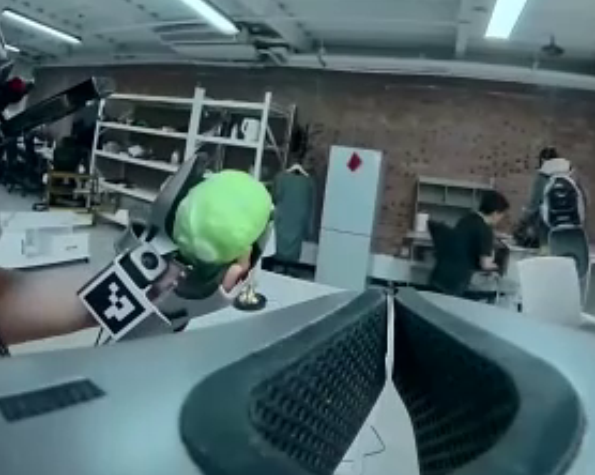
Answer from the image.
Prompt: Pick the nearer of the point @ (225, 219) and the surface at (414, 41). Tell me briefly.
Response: The closer one is the point @ (225, 219).

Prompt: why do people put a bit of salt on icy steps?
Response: Salt lowers the freezing point of water, so the ice melts and the steps get less slippery.

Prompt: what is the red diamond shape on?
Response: It's on the front of the tall, pale cabinet-like unit by the brick wall.

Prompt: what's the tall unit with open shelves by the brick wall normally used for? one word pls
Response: Storage

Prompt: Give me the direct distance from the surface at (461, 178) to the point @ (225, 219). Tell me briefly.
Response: About 11.4 feet.

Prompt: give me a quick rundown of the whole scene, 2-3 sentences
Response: It's a workshop or office-type room with a brick wall, white shelving and ceiling strip lights. Up close there are dark textured gripper fingers, and an arm on the left with a black and white marker by a bright green rounded object. Two people are in the background on the right, near some desks.

